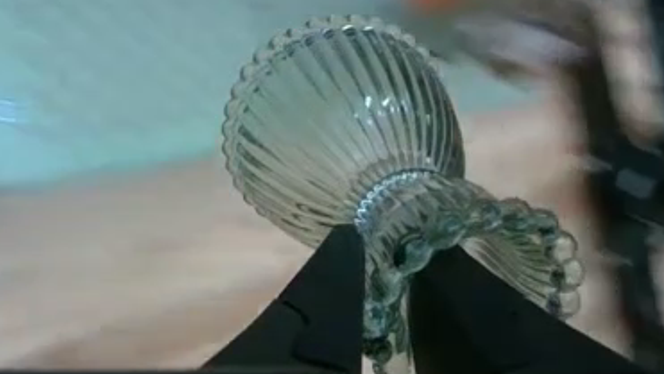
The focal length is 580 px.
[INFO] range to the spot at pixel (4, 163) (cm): 35
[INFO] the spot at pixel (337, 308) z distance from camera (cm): 7
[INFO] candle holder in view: yes
